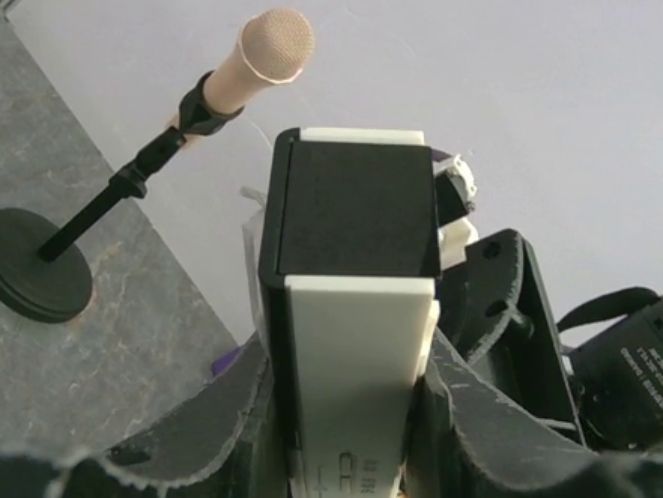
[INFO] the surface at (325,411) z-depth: 10.5cm
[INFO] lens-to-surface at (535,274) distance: 24.0cm
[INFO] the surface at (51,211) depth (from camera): 66.2cm
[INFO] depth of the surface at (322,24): 79.9cm
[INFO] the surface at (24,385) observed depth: 50.5cm
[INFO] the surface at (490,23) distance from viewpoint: 75.7cm
